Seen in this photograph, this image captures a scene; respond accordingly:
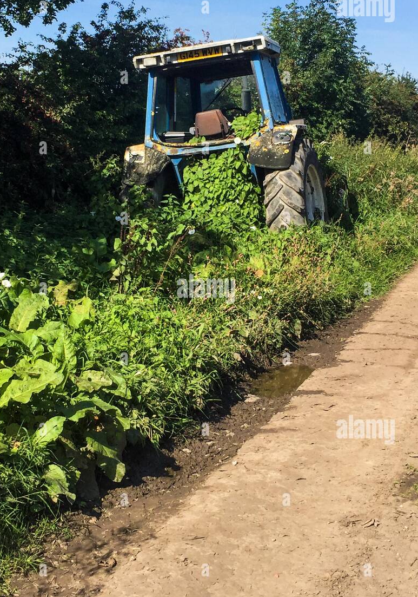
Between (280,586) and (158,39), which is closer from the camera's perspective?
(280,586)

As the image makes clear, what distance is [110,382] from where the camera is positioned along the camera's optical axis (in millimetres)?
4034

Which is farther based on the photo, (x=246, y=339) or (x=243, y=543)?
(x=246, y=339)

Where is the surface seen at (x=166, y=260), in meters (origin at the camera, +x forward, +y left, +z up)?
(6.44, 0.40, 0.35)

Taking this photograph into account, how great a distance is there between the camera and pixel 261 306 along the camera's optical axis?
20.5 feet

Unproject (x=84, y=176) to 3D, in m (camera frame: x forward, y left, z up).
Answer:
(9.85, 1.76, 1.72)

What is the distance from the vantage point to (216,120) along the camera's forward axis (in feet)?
27.1

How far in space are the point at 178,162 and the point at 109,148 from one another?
2432mm

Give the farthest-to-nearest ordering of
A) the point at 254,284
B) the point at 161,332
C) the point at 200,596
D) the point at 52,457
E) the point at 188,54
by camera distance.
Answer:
the point at 188,54
the point at 254,284
the point at 161,332
the point at 52,457
the point at 200,596

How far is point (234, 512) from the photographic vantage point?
143 inches

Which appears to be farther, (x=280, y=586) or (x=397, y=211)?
(x=397, y=211)

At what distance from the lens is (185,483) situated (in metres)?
4.12

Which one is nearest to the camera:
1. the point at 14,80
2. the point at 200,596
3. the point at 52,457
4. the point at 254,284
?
the point at 200,596

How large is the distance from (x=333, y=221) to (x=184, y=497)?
256 inches

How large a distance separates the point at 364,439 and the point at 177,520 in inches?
55.8

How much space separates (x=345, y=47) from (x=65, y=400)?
1283 centimetres

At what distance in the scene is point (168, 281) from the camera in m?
6.33

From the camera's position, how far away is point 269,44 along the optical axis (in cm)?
786

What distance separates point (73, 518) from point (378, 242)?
21.7ft

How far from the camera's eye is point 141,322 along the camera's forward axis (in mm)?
5261

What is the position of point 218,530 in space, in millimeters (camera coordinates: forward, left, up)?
(3468, -46, -1167)

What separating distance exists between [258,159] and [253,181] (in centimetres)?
54

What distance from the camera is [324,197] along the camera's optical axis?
921 cm
